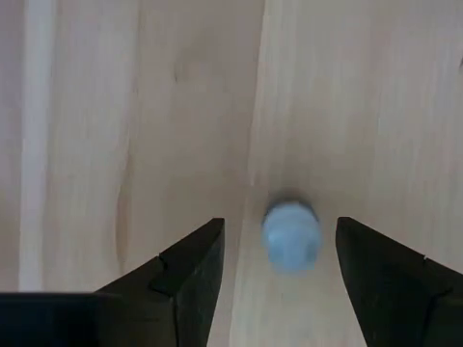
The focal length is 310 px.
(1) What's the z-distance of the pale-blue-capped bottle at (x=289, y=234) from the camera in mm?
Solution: 91 mm
